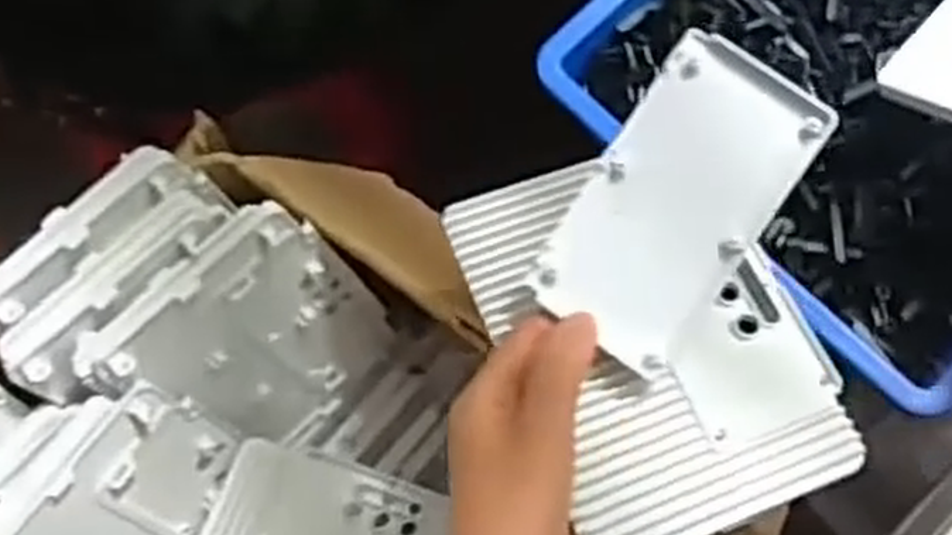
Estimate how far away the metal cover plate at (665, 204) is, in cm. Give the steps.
Edges: (781, 76), (599, 349)
True size ≈ 14.0 cm
Size in pixels = √((781 − 599)² + (349 − 76)²) = 328 px
Focal length ≈ 1130 px
Distance from the camera = focal length × true size ÷ size in pixels = 1130 × 14.0 ÷ 328 = 48.2 cm
